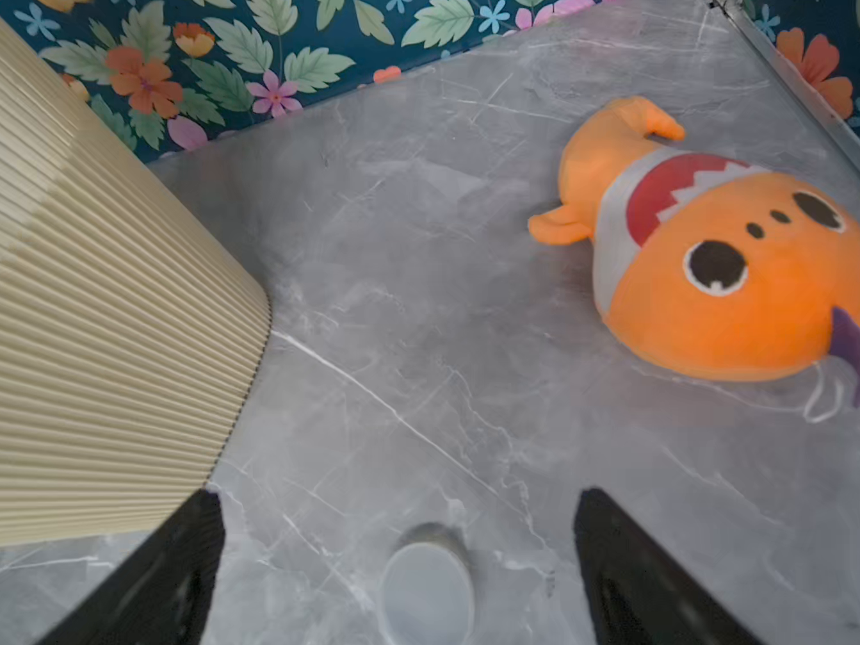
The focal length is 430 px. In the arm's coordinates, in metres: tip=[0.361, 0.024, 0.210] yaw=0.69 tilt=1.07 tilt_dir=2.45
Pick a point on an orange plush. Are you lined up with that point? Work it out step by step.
Orange plush: at (734, 273)
Where the gripper would land if lowered vertically: (492, 547)
Gap right in the image ≈ 0.127 m
Gap up in the image ≈ 0.092 m
Image right, in the arm's axes = (cos(yaw), sin(yaw)) = (cos(0.69), sin(0.69)) = (0.771, 0.637)
Image up, in the arm's axes = (-sin(yaw), cos(yaw)) = (-0.637, 0.771)
Move = gap right × image right + gap up × image up = 0.127 × (0.771, 0.637) + 0.092 × (-0.637, 0.771) = (0.039, 0.152) m
New position = tip + move = (0.361, 0.024) + (0.039, 0.152) = (0.400, 0.176) m
Distance to move = √(0.039² + 0.152²) = 0.157 m
Lined up (within 0.02 m)? 0.157 ≥ 0.02, so no
